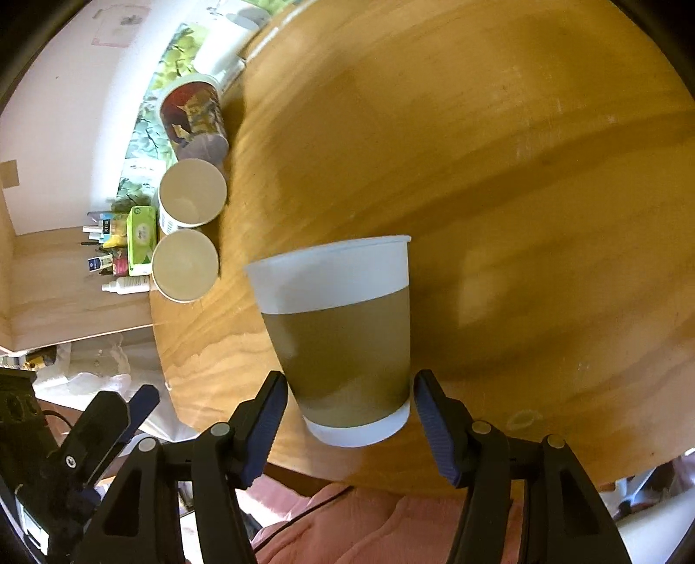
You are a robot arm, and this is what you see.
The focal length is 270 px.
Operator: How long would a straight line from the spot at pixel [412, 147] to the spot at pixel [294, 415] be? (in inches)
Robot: 8.1 inches
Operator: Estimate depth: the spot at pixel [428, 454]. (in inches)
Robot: 5.2 inches
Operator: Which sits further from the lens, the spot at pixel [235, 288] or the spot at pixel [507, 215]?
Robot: the spot at pixel [235, 288]
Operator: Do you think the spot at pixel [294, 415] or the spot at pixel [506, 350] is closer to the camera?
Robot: the spot at pixel [506, 350]
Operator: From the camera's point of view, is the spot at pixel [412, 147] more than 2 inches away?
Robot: yes
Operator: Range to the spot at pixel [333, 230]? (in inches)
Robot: 6.0 inches
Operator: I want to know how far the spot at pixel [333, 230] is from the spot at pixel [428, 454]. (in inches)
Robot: 5.6 inches
